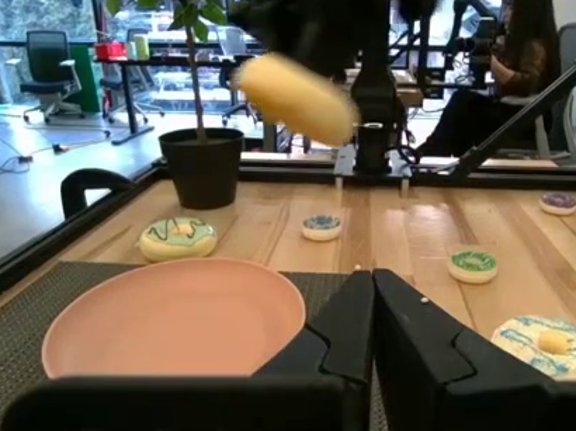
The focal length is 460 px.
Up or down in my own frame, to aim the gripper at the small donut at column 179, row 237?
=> down
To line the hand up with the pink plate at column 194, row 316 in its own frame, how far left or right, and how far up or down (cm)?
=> left by 13 cm and down by 16 cm
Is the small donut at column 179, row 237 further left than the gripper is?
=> yes
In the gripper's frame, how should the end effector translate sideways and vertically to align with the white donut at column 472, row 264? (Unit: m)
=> right by 0.13 m and down by 0.15 m
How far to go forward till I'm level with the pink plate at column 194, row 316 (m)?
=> 0.24 m
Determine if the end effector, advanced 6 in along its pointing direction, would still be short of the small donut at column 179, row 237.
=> yes
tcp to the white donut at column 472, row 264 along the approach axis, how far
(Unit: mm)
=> 328 mm
